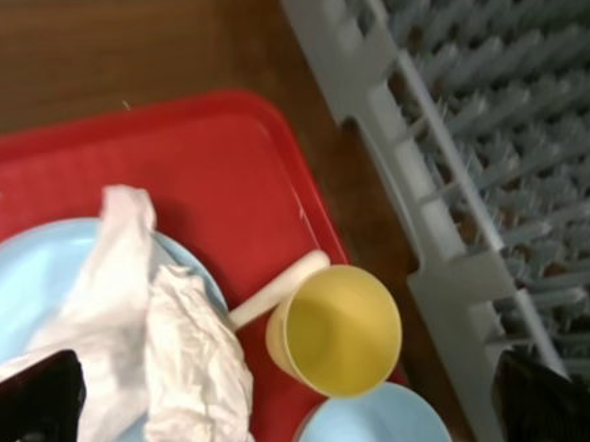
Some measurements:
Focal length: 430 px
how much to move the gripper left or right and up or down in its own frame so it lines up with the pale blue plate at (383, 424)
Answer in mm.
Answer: right by 69 mm and down by 203 mm
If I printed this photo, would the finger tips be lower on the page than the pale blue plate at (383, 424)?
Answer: no
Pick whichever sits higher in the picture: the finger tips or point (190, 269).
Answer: point (190, 269)
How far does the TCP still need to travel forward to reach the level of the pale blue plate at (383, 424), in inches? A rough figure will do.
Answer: 6 in
